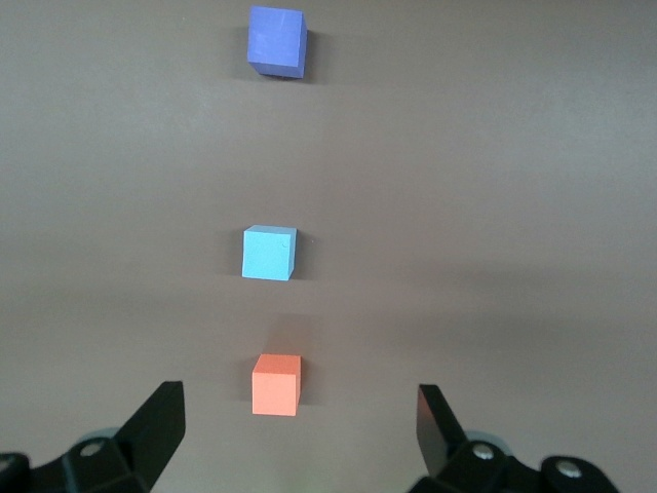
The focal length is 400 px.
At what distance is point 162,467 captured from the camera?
130 mm

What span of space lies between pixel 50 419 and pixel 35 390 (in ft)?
0.174

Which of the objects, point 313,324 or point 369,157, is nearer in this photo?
point 369,157

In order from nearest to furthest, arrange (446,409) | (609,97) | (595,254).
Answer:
(446,409) → (609,97) → (595,254)

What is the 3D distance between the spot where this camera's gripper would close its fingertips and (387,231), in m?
0.407

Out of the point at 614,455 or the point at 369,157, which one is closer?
the point at 369,157

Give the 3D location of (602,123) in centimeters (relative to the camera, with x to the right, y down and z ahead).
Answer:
(35.5, -16.3, 51.6)

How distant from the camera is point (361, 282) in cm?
56.8

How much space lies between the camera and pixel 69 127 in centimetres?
53.7

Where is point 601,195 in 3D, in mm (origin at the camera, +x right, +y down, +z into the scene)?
(366, -71, 533)

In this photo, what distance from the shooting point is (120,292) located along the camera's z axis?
581mm

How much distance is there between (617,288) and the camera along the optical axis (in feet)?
1.828

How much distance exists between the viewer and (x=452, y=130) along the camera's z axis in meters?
0.523

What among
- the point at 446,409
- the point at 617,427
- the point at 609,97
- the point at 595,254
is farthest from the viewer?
the point at 617,427

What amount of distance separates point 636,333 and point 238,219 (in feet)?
1.951

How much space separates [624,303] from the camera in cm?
56.1

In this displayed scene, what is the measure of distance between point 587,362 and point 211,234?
0.578m

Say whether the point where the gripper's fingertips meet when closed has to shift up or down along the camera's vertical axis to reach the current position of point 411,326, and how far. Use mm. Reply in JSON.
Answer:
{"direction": "down", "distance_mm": 54}

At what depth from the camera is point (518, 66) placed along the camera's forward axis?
50.6cm

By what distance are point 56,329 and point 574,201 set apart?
0.771 m

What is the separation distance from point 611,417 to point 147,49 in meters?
0.845

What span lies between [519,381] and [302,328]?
33.4 centimetres

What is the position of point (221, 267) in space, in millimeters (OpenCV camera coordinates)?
(-158, 28, 570)

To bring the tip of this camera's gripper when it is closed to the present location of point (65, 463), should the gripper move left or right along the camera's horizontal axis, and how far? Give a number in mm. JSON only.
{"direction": "left", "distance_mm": 56}

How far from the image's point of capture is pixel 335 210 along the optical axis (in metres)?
0.549

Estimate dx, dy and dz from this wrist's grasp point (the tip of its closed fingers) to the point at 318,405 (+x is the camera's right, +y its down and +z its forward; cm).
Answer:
(-0.8, 18.1, 44.4)

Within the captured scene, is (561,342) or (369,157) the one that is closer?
(369,157)
